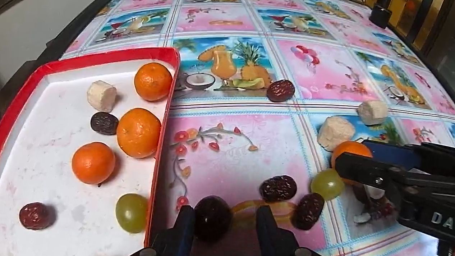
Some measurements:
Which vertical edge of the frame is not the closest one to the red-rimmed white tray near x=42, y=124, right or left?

right

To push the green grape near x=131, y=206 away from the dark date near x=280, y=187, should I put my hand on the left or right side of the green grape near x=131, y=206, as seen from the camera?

right

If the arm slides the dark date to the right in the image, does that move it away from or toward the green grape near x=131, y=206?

away from

